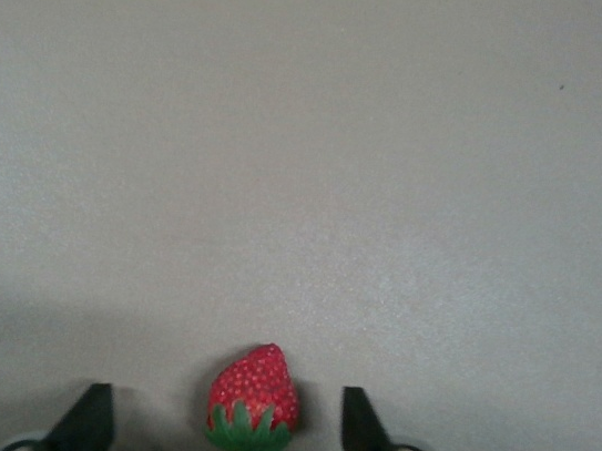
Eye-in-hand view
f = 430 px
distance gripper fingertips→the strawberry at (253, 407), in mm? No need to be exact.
35 mm.
